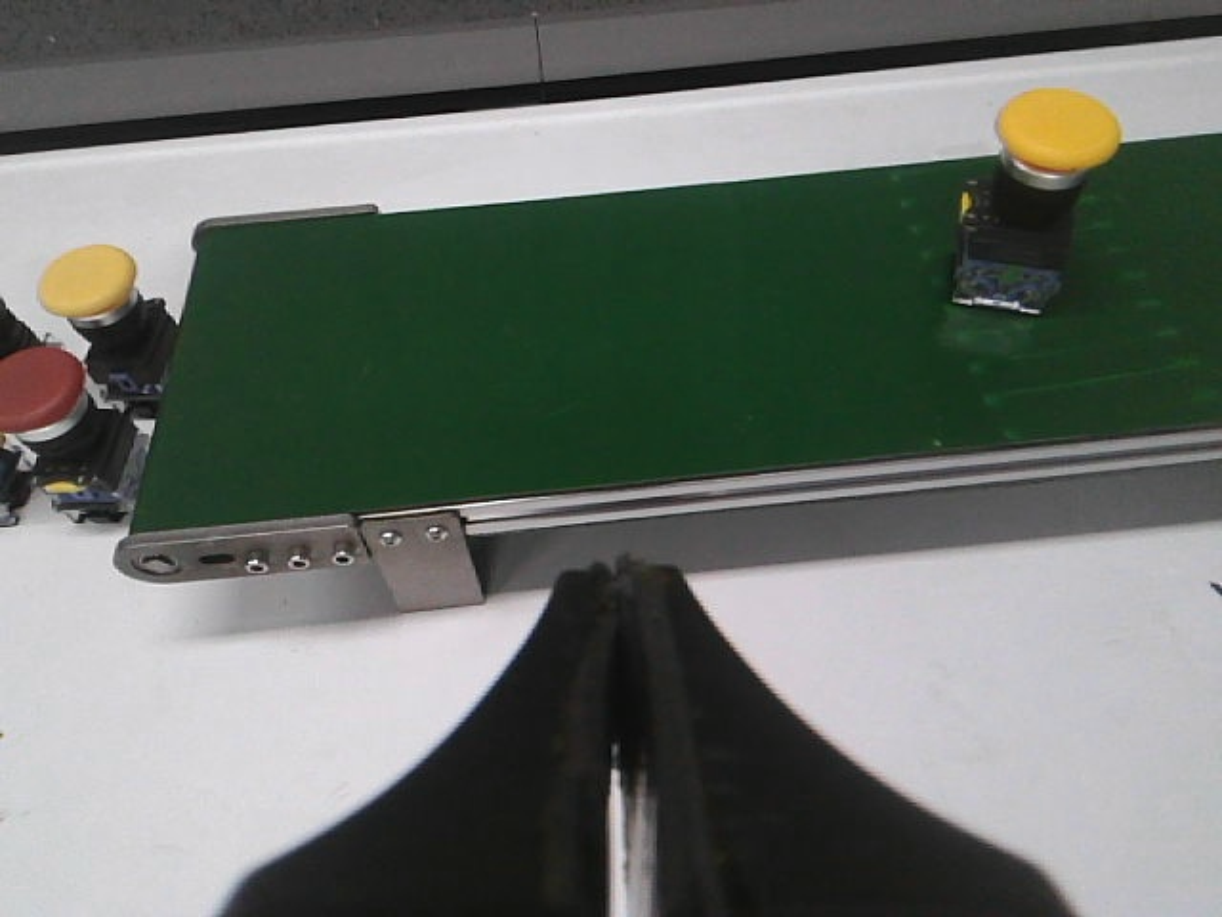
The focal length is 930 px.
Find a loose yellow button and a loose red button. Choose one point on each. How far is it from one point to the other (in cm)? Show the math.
Loose yellow button: at (90, 285), depth ~ 37.4 cm
Loose red button: at (42, 394), depth ~ 34.1 cm
Offset across the image ~ 4.4 cm
Depth offset = 37.4 - 34.1 = 3.3 cm
Distance = sqrt(offset across the image**2 + depth offset**2) = sqrt(4.4**2 + 3.3**2) = 5.5 cm
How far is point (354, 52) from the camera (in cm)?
52.4
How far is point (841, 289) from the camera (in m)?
0.367
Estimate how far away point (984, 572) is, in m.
0.370
